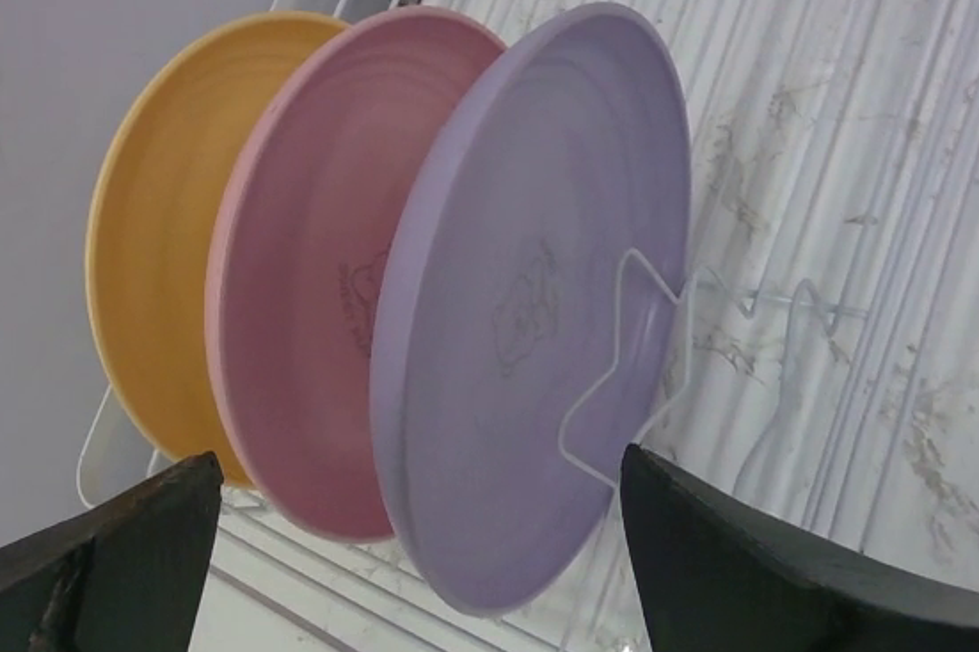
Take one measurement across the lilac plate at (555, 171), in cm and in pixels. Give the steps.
True size ≈ 17.2 cm
Edges: (431, 583), (621, 8)
Apparent size = √((621 - 431)² + (583 - 8)²) = 606 px
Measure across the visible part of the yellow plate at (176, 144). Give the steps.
True size ≈ 15.7 cm
Edges: (150, 439), (237, 22)
Apparent size = √((237 - 150)² + (439 - 22)²) = 426 px
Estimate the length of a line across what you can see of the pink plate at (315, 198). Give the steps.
True size ≈ 16.7 cm
Edges: (275, 502), (388, 12)
Apparent size = √((388 - 275)² + (502 - 12)²) = 503 px
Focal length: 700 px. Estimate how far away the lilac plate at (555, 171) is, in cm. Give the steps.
Depth = focal length · true size / apparent size = 700 · 17.2 / 606 = 19.9 cm
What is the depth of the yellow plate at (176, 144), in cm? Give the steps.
Depth = focal length · true size / apparent size = 700 · 15.7 / 426 = 25.8 cm
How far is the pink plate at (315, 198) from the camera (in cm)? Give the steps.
Depth = focal length · true size / apparent size = 700 · 16.7 / 503 = 23.2 cm
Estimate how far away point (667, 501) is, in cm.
11.9
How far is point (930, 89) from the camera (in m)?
0.307
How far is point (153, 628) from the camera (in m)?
0.111
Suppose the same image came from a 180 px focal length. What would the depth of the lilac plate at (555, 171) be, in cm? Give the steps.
Depth = focal length · true size / apparent size = 180 · 17.2 / 606 = 5.1 cm
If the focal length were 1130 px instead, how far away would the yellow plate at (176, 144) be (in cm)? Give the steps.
Depth = focal length · true size / apparent size = 1130 · 15.7 / 426 = 41.6 cm
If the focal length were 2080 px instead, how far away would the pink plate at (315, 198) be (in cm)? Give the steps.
Depth = focal length · true size / apparent size = 2080 · 16.7 / 503 = 69.1 cm
